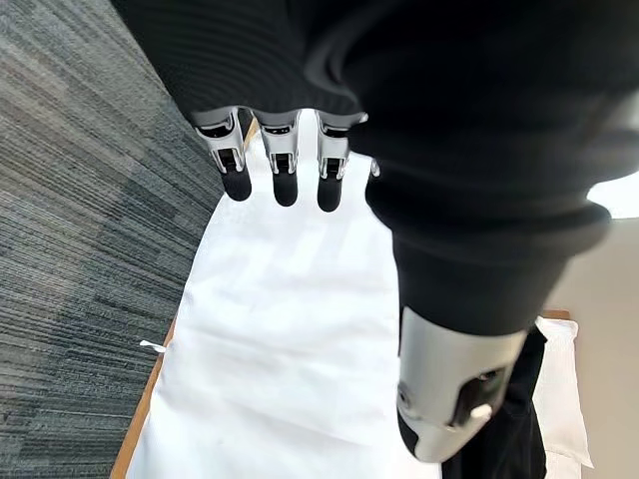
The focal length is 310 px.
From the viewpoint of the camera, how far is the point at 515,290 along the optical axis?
0.218ft

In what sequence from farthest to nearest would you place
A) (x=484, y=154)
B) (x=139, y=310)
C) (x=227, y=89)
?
(x=139, y=310) > (x=227, y=89) > (x=484, y=154)

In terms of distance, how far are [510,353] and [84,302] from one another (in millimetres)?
648

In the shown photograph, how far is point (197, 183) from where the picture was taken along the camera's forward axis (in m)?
0.71

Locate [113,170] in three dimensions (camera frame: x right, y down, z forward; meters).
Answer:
(-0.394, -0.161, 0.574)

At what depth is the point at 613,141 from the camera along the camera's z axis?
0.05 m

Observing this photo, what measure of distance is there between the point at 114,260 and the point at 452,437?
0.64 meters

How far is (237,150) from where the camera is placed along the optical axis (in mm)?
147

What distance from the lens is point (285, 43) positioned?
60 millimetres

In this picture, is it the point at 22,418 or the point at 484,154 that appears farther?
the point at 22,418

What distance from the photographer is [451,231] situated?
6.2 cm

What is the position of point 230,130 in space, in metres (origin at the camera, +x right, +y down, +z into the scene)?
(-0.039, -0.051, 0.125)

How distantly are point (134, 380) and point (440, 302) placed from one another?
692 mm

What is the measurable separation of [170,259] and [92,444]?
1.147 feet

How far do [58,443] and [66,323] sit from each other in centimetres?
19.1

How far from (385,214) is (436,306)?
0.03 meters

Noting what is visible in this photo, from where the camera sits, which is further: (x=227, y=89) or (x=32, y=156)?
(x=32, y=156)

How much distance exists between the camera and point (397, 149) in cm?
6.2

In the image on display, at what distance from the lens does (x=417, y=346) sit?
8.4 centimetres

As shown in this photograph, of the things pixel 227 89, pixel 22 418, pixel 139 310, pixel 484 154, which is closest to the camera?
pixel 484 154

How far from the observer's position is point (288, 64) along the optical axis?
6.5 cm

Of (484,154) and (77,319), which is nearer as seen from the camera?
(484,154)

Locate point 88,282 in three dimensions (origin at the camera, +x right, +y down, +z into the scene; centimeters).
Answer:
(-41.1, 4.4, 53.7)
